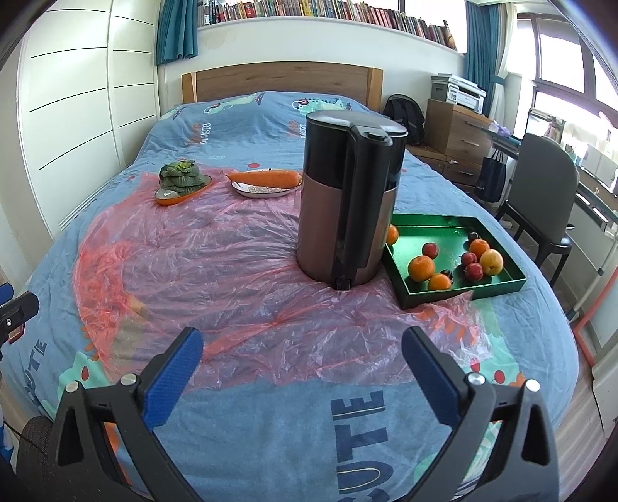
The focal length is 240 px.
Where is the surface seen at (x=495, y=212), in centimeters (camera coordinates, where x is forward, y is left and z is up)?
(153.9, -169.6, 40.9)

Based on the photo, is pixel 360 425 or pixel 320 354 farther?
pixel 320 354

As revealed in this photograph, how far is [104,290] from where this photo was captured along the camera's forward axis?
1.016ft

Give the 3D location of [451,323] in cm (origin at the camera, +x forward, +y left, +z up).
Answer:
(27.0, -20.3, -8.7)

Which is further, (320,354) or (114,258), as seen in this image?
(114,258)

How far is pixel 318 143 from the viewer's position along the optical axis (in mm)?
248

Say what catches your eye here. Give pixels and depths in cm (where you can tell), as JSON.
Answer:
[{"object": "leafy green veg", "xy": [179, 176], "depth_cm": 54.3}, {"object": "pink plastic sheet", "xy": [231, 278], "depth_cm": 35.5}, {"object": "orange dish", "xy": [181, 195], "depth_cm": 55.3}, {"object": "green tray", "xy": [461, 287]}, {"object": "pale plate", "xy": [262, 190], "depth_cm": 57.5}, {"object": "fruits", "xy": [470, 258], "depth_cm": 36.1}]

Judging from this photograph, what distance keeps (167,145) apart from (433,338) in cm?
139.6

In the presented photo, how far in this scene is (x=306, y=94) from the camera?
1.254 meters

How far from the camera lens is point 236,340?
27.4 cm

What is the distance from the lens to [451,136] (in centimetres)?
134.3

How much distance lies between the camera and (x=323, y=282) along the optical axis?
35.4 centimetres

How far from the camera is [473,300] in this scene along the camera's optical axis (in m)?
0.311

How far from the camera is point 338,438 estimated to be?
7.55 inches

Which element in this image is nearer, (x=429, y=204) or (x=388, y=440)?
(x=388, y=440)

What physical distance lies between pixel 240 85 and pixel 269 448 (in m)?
1.990

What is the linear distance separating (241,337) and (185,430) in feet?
0.456

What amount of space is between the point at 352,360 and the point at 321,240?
6.45 inches
